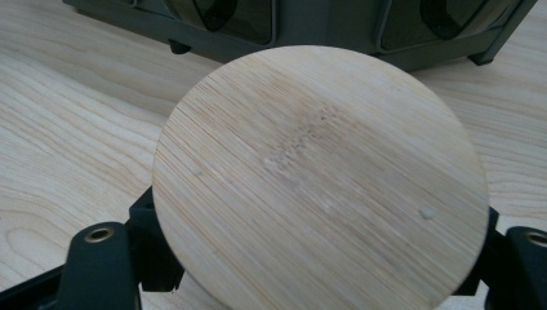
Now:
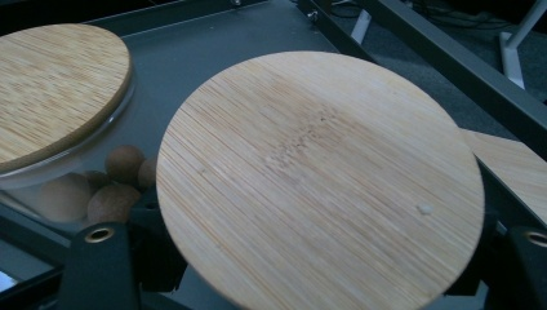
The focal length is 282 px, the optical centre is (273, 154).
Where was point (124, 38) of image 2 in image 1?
out of view
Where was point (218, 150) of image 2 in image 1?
moved
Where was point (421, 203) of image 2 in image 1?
moved
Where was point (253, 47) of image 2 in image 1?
out of view
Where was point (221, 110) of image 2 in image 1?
moved
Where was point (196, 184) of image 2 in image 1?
moved
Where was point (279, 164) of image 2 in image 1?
moved
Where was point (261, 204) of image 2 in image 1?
moved
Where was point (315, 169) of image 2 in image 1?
moved
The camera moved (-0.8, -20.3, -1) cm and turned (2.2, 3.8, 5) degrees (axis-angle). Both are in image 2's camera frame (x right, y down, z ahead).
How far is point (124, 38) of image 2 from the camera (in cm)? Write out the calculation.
In image 1: out of view, so can't triangulate
Estimated depth ≈ 25.0 cm
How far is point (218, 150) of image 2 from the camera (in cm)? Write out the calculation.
In image 1: it moved, so can't triangulate
Estimated depth ≈ 7.2 cm
